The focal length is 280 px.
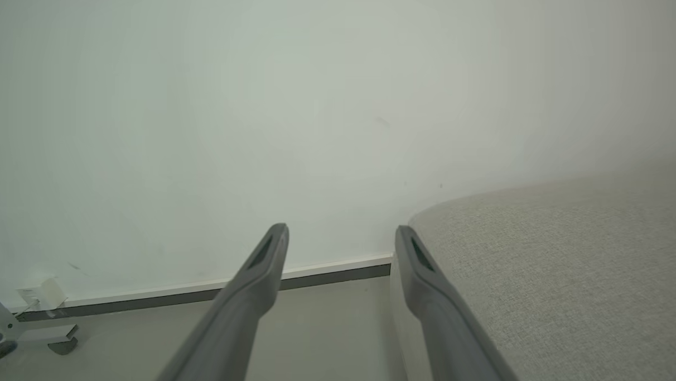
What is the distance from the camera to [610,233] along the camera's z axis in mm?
261

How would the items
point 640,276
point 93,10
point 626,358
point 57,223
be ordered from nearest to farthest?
point 626,358, point 640,276, point 93,10, point 57,223

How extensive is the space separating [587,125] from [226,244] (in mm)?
929

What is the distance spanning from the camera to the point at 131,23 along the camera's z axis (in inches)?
20.85

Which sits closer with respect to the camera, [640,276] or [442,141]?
[640,276]

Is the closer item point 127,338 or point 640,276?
point 640,276

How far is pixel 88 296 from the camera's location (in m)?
0.794

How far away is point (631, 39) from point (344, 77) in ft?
1.971

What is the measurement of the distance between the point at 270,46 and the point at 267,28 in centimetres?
3.0

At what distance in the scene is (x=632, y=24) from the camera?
0.522 meters

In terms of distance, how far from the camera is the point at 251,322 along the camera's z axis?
0.074m

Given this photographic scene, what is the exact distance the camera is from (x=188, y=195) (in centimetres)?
67.0

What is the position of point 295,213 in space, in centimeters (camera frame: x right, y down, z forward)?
(-10.9, 5.9, 69.3)

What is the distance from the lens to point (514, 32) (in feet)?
1.760

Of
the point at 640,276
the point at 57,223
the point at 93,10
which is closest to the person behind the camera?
the point at 640,276

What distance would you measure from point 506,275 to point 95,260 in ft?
3.235

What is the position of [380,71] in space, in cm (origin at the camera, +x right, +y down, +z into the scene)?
(8.6, -23.8, 56.7)

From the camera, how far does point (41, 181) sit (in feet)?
2.130

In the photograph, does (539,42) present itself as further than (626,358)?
Yes

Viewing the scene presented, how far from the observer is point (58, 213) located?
2.246 feet

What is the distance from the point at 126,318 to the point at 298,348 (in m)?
0.574

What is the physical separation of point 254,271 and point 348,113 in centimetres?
55.2

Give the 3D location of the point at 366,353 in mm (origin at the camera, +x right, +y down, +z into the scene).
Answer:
(63, 359, 566)
